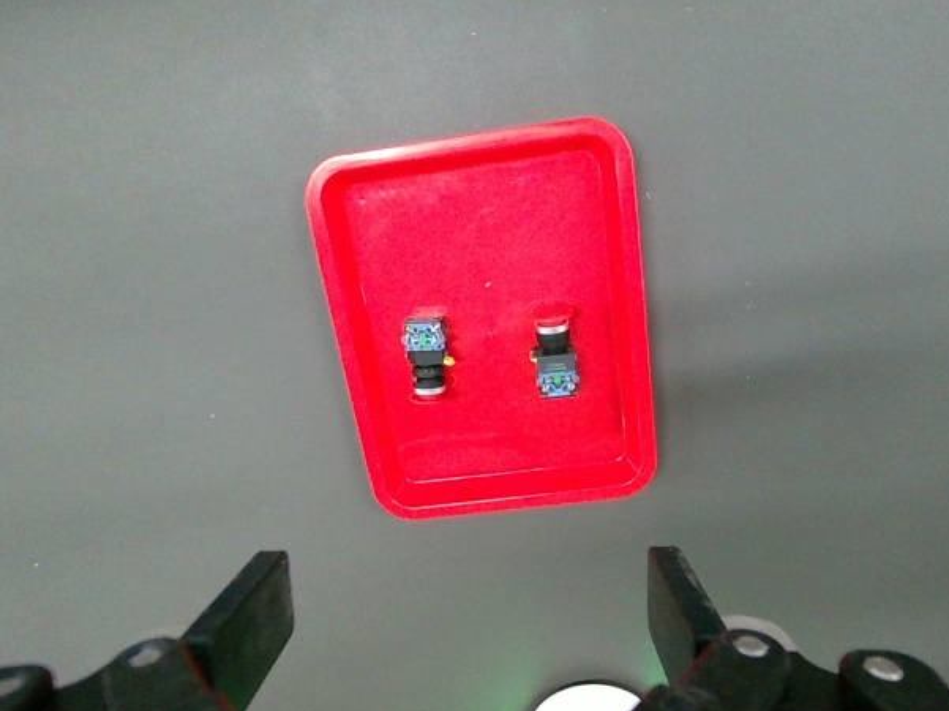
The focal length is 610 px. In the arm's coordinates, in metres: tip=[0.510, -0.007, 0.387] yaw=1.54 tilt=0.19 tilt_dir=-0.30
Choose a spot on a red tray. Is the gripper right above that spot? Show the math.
Red tray: pixel (482, 231)
Going straight down, the gripper lands at: (520, 307)
Offset right in the picture ≈ -0.031 m
Offset up in the picture ≈ 0.068 m
Picture right, in the arm's axes = (cos(yaw), sin(yaw)) = (cos(1.54), sin(1.54)) = (0.031, 1.000)
Picture up, in the arm's axes = (-sin(yaw), cos(yaw)) = (-1.000, 0.031)
Move = offset right · picture right + offset up · picture up = -0.031 · (0.031, 1.000) + 0.068 · (-1.000, 0.031) = (-0.069, -0.029) m
Goal = tip + move = (0.510, -0.007) + (-0.069, -0.029) = (0.441, -0.036) m
Length of the move = √((-0.069)² + (-0.029)²) = 0.075 m
Lined up (within 0.02 m)? 0.075 ≥ 0.02, so no
